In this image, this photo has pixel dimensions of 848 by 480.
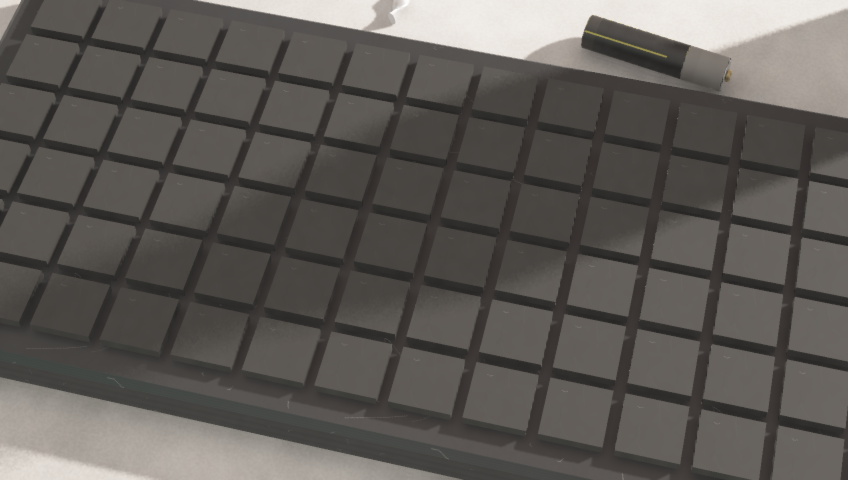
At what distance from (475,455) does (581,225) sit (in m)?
0.074

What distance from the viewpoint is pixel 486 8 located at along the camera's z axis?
18.40 inches

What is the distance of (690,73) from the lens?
0.444m

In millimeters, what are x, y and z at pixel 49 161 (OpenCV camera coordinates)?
(-103, -22, 415)

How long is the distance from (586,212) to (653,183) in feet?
0.066

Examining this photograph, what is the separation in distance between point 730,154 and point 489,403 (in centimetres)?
10.3

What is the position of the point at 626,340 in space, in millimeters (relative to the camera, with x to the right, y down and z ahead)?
(52, 26, 386)

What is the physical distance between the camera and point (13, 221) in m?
0.404

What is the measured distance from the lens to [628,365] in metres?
0.382

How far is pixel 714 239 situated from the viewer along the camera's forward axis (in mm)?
399

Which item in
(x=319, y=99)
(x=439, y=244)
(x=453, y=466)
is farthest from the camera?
(x=319, y=99)

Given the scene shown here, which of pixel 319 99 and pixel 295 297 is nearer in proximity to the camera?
pixel 295 297

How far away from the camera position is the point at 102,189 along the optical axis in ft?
1.343

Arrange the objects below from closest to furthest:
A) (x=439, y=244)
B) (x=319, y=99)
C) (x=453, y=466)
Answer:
(x=453, y=466)
(x=439, y=244)
(x=319, y=99)

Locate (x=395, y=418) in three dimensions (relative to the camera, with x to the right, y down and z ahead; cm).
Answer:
(-0.7, 4.4, 37.4)

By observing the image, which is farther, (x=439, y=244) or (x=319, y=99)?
(x=319, y=99)

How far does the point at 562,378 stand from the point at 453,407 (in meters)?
0.029

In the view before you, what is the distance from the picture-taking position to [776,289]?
394 millimetres

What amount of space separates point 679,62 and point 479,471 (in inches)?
5.71

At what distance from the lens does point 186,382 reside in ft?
1.246

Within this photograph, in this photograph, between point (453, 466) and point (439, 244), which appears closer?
point (453, 466)

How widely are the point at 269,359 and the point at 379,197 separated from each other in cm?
5.7

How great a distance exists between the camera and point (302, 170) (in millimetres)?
415
